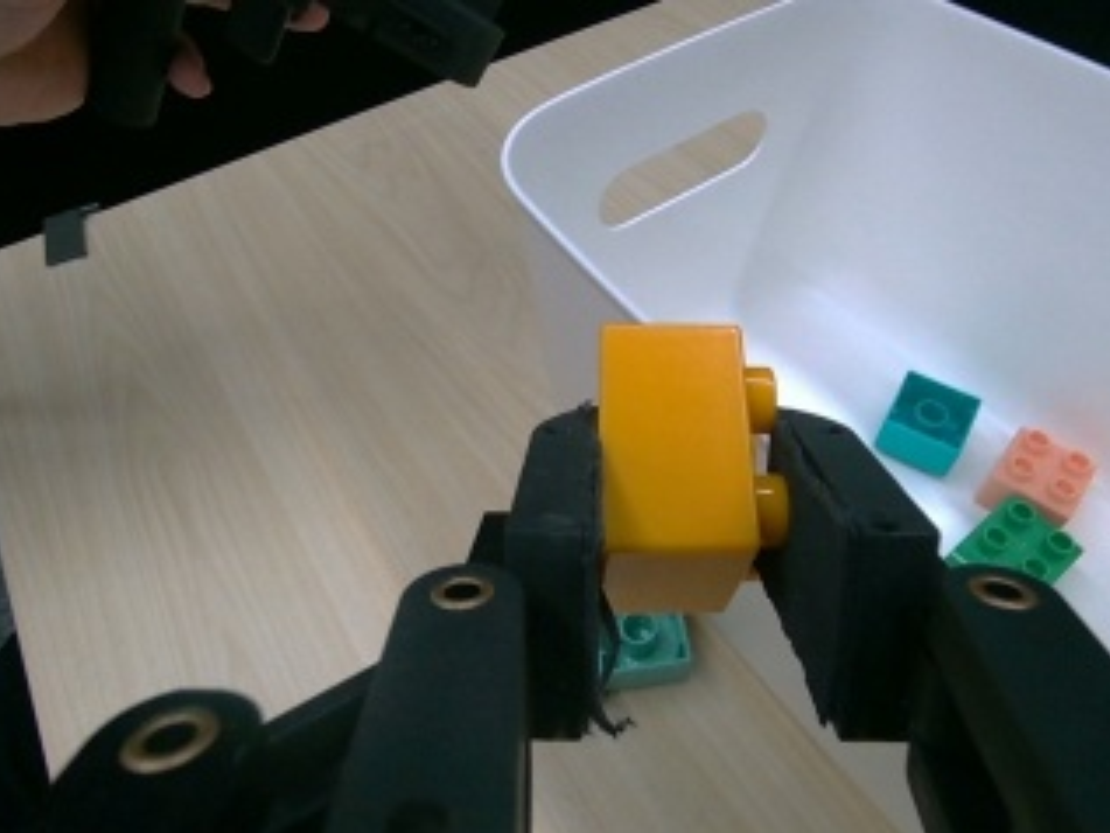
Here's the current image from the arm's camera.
The orange brick at [674, 463] is the target. Which way does the green brick at [1013, 537] have to move in the image to reach it, right or left?
left

Please say whether the teal brick at [929, 421] is too wide for gripper fingers that open to 6.2 cm.
no

Which horizontal direction in the frame leads the orange brick at [674, 463] to the teal brick at [929, 421]?
right

If a person carried the pink brick at [1048, 474] to the orange brick at [674, 463], would they be moving it farther from the camera or closer to the camera?
closer

